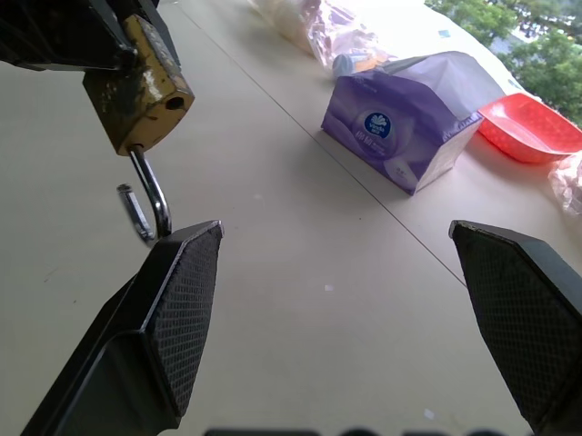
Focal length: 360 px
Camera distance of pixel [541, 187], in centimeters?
The camera is 41.7 centimeters from pixel [541, 187].
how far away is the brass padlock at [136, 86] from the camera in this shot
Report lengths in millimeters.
Close to 108 millimeters.
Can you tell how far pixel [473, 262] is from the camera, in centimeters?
Around 8.9 centimeters.
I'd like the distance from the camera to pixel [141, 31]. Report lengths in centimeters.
It's about 11.2 centimeters away.
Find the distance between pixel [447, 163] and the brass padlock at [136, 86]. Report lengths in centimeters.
The distance is about 33.1 centimeters.
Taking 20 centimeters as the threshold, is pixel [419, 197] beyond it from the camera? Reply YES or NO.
YES.
